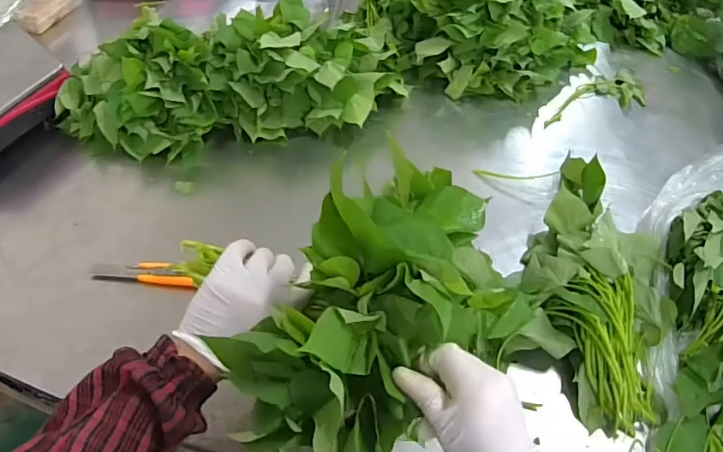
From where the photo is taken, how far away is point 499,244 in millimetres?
691

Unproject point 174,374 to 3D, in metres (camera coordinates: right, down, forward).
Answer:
(-0.145, 0.119, 0.384)

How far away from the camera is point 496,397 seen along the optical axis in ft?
1.061

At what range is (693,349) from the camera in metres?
0.551

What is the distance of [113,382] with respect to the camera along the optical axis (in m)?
0.378

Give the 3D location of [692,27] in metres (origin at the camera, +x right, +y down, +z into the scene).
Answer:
(0.727, -0.408, 0.916)

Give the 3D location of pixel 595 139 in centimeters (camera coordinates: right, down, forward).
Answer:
(39.1, -13.7, 80.9)

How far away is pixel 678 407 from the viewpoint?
50.9 centimetres

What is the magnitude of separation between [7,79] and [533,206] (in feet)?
2.905

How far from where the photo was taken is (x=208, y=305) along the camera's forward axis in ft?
1.327

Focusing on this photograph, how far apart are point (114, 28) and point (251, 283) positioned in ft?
3.623

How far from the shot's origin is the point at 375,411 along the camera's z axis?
354 millimetres

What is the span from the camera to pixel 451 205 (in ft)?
1.487

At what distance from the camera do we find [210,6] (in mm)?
1058
